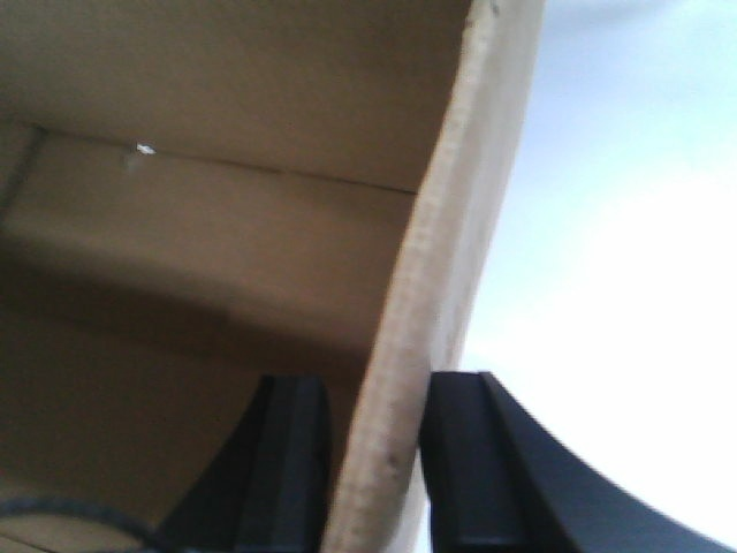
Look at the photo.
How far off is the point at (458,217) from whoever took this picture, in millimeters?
Approx. 105 millimeters
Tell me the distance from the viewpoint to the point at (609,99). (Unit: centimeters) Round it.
Approx. 54 centimeters
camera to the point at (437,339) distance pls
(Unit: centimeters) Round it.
Approx. 11 centimeters
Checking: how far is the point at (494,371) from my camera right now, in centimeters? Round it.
Approx. 43 centimeters
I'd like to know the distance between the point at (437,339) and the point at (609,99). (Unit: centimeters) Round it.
Approx. 50 centimeters
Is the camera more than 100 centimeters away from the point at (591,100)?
Nope
